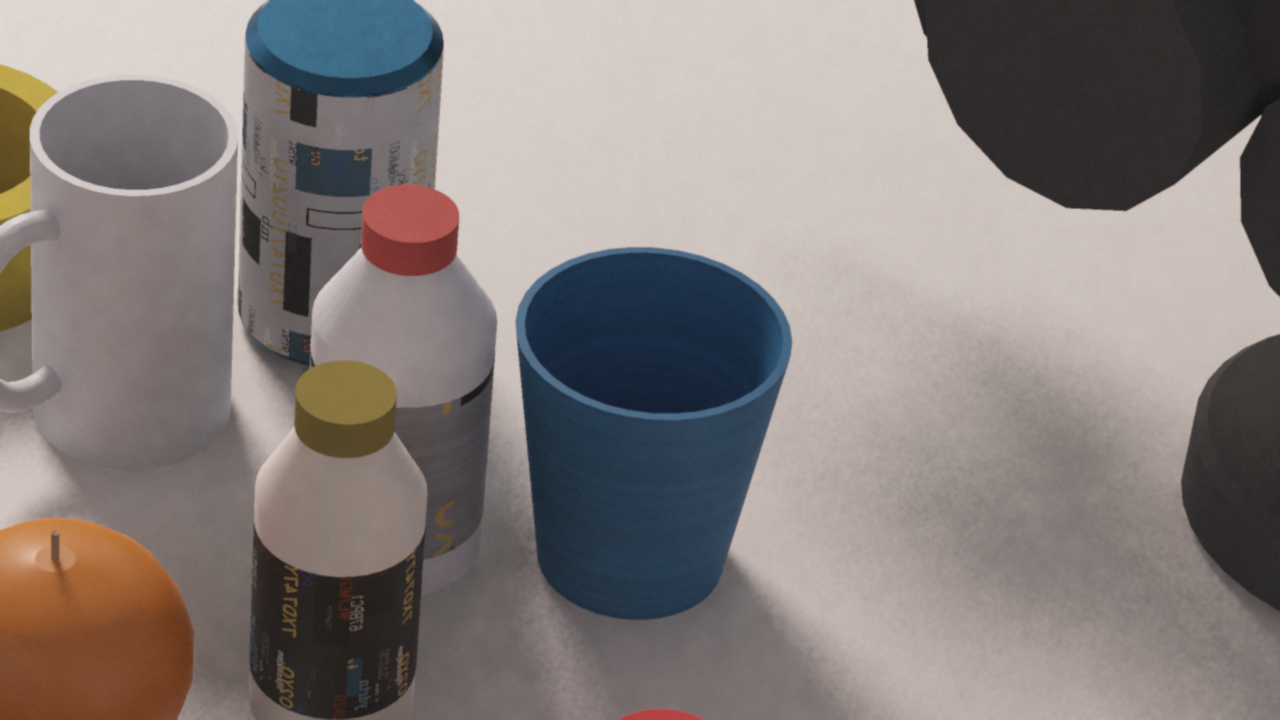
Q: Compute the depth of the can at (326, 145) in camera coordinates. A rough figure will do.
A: Approximately 1.4 m.
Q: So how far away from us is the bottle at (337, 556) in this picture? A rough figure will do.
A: Approximately 1.3 m.
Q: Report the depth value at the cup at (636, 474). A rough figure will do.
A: Approximately 1.3 m.
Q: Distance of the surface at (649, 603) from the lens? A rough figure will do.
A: Approximately 1.4 m.
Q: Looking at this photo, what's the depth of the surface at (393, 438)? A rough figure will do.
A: Approximately 1.3 m.
